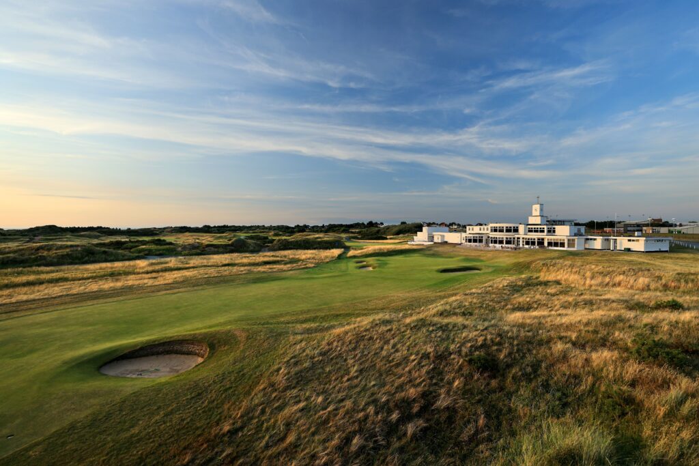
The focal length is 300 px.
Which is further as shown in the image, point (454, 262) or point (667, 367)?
point (454, 262)

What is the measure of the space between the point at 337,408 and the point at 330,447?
0.97 metres

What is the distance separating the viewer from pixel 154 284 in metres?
22.5

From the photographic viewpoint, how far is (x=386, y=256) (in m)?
43.4

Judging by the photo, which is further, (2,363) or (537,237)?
(537,237)

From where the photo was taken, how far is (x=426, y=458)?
5.28 meters

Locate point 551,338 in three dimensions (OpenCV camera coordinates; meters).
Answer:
(6.18, 3.23, 9.02)

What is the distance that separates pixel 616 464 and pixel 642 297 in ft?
46.6

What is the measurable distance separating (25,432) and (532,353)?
38.5 feet

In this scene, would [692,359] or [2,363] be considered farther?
[2,363]

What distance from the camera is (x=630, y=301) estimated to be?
13891 millimetres

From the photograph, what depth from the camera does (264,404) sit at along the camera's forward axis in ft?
22.0

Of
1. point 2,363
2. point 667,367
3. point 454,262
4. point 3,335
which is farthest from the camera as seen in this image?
point 454,262

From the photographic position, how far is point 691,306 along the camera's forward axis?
1250 cm

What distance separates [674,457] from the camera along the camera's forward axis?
15.0 feet

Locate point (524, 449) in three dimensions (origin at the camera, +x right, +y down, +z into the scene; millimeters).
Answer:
(3070, 3806, 5180)

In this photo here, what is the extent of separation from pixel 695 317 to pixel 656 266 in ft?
66.4

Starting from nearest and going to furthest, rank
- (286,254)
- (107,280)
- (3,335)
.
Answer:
(3,335)
(107,280)
(286,254)

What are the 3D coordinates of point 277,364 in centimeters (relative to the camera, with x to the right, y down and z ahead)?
(-201, 368, 826)

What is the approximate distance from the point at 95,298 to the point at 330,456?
1985cm

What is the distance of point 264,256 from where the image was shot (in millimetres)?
41281

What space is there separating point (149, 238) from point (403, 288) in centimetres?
7499

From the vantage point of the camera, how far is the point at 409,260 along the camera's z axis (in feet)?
119
